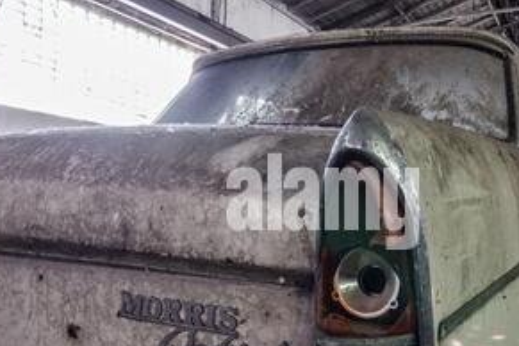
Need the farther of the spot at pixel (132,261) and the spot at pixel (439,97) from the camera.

The spot at pixel (439,97).

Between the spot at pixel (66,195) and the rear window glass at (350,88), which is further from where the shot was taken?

The rear window glass at (350,88).

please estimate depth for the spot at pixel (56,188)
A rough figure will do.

1.9 meters.

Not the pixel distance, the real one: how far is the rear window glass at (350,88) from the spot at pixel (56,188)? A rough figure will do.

1.1 meters.

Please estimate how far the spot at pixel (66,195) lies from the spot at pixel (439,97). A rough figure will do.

1.3 meters.

